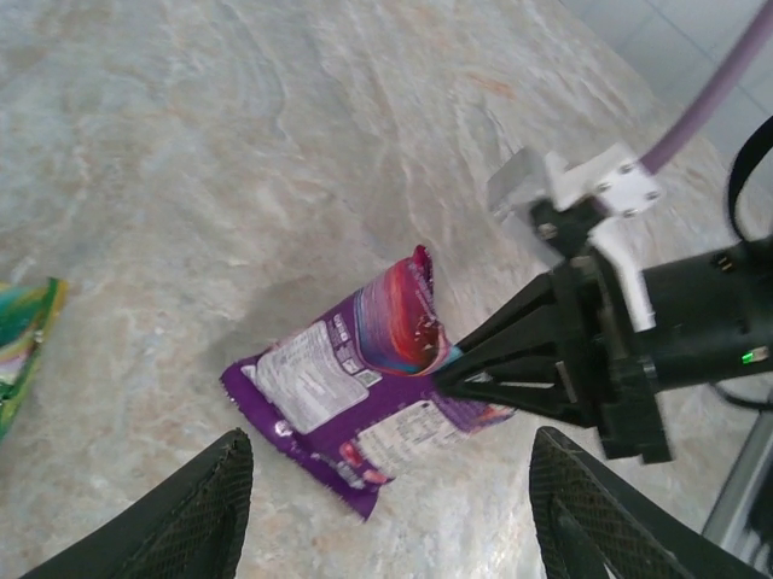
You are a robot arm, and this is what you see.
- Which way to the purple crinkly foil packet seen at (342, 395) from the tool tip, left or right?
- I'd say left.
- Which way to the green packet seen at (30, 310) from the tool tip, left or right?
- I'd say left.
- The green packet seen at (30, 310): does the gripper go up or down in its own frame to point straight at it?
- It's down in the gripper's frame.
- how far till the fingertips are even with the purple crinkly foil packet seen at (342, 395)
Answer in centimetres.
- Approx. 14.6 centimetres.
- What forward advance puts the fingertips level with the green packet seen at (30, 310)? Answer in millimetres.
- Something like 183 millimetres.
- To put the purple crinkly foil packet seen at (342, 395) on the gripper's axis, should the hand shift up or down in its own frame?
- Go down.
